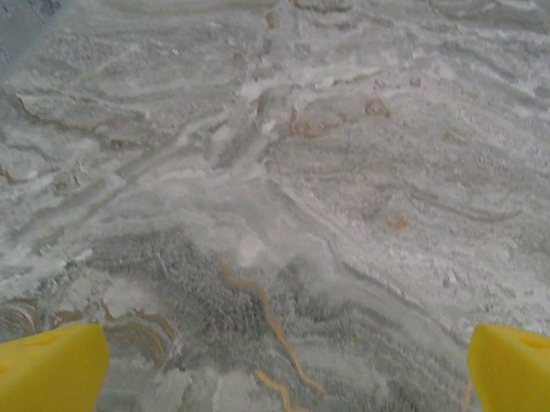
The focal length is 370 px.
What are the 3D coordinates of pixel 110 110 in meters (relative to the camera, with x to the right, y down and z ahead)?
(-0.094, -0.054, 0.207)

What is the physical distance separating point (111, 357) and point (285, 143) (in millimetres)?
121

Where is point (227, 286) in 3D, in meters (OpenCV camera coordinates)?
(-0.019, 0.032, 0.145)

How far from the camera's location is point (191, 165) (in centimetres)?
18.2

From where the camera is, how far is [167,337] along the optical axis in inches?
5.30

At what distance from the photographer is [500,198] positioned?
0.162 meters

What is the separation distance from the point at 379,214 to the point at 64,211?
0.144 meters

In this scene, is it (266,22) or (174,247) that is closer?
(174,247)

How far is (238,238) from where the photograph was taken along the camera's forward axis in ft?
0.515

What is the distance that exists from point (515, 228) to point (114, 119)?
205 mm

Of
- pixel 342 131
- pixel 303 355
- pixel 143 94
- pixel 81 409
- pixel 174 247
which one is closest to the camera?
pixel 81 409

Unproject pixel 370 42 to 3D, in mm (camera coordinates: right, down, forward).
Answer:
(61, -104, 233)

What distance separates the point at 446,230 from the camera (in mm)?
155

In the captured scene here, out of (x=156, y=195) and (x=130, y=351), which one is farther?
(x=156, y=195)

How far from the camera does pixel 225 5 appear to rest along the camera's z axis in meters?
0.268

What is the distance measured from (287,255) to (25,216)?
0.403ft

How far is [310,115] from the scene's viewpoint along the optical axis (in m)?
0.197

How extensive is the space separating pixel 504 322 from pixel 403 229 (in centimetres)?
4.9

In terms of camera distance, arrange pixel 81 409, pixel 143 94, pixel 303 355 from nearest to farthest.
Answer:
pixel 81 409 → pixel 303 355 → pixel 143 94

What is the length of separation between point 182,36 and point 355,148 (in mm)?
149

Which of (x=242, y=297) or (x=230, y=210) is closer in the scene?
(x=242, y=297)

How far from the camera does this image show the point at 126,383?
4.98 inches

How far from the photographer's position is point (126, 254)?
15.5cm
